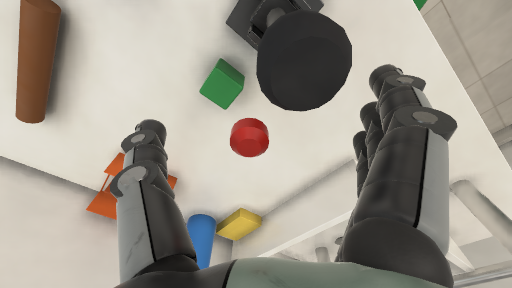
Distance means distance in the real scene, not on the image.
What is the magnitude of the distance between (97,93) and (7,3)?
0.143 m

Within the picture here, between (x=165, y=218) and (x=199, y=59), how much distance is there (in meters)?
0.296

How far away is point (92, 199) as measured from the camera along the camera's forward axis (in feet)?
1.739

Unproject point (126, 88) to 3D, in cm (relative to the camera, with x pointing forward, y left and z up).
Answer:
(34.5, 22.8, 9.8)

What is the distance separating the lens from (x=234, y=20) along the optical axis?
0.267 metres

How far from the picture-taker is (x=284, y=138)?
41.3cm

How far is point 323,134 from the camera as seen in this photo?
0.405 meters

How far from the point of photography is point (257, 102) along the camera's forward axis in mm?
361

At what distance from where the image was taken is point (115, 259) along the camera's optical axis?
48.6 cm

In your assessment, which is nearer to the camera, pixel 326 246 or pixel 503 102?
pixel 326 246

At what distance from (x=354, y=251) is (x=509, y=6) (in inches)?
70.63

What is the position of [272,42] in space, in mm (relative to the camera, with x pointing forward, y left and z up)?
(81, -7, 42)

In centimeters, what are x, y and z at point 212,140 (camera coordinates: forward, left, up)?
(41.8, 9.3, 0.7)

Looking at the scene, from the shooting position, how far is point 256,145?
94 millimetres

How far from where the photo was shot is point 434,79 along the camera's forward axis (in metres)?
0.331

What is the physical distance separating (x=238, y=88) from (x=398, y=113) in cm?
24.5

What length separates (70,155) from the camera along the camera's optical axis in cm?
44.8

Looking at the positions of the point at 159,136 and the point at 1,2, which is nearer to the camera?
the point at 159,136

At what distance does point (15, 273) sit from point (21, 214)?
4.70 inches

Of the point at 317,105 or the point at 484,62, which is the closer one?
the point at 317,105

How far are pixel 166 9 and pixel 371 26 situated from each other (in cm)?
29.2

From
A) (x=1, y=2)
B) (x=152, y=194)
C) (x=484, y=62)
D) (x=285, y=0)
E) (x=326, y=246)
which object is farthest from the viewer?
(x=484, y=62)

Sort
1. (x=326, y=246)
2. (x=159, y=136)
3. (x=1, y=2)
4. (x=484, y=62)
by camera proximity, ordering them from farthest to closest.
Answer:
1. (x=484, y=62)
2. (x=326, y=246)
3. (x=1, y=2)
4. (x=159, y=136)
